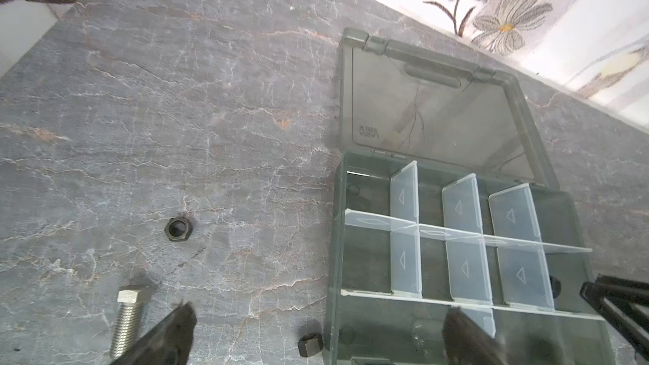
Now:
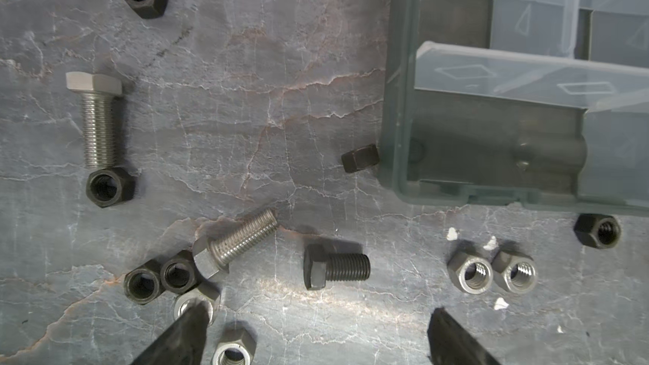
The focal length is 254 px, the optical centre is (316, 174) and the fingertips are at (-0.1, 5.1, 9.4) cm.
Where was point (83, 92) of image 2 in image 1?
[127, 304]
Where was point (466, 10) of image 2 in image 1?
[376, 239]
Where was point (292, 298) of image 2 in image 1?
out of view
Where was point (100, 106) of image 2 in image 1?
[134, 313]
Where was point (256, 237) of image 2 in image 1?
out of view
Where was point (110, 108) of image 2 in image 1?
[139, 310]
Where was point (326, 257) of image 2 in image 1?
out of view
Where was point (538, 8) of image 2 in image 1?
[407, 257]
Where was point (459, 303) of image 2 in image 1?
out of view
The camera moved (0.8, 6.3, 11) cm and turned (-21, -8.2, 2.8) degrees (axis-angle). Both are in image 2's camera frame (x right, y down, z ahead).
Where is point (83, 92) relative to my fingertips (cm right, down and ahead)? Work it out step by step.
Same point in image 1: (127, 304)
Lens distortion: small
Without the rotation = (127, 304) rotated by (21, 8.2, -2.8) degrees = (197, 202)
Parallax in x = 197 - 83 = 114 px
Pixels from centre = 197 - 316 = -119 px
Depth = (focal length * move right - pixels from centre * move ahead) / parallax = (254 * 0.8 - (-119) * 11) / 114 = (203.2 - (-1309)) / 114 = 1512.2 / 114 = 13.3 cm
Right of the camera ≈ -12.3 cm
Down from the camera ≈ -4.0 cm
Offset = (right, down, depth) - fingertips = (-12.3, -4.0, 13.3) - (-0.1, 5.1, 9.4) = (-12.2, -9.1, 3.9) cm
Is that point where the fingertips would close? no
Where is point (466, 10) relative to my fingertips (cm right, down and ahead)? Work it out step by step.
Same point in image 1: (376, 239)
Lens distortion: small, but non-square pixels can throw off triangulation
Depth by eye ≈ 17.1 cm
Right of the camera ≈ 10.1 cm
Down from the camera ≈ -10.4 cm
Offset = (right, down, depth) - fingertips = (10.1, -10.4, 17.1) - (-0.1, 5.1, 9.4) = (10.2, -15.5, 7.7) cm
Is that point where the fingertips would close? no
